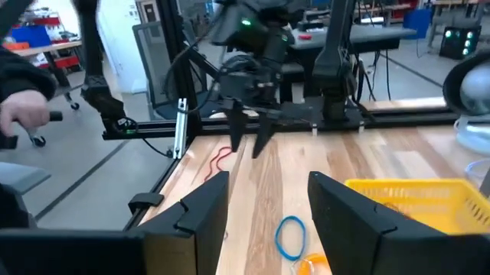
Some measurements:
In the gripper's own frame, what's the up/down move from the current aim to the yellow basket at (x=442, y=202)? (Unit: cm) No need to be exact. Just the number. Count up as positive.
-14
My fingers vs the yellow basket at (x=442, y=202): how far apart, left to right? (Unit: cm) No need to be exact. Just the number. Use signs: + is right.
+26
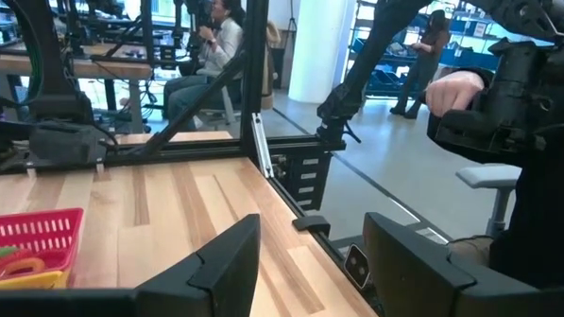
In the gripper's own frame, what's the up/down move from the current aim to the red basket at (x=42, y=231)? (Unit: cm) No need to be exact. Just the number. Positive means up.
-14
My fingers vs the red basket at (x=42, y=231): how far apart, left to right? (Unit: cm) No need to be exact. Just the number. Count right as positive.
-32
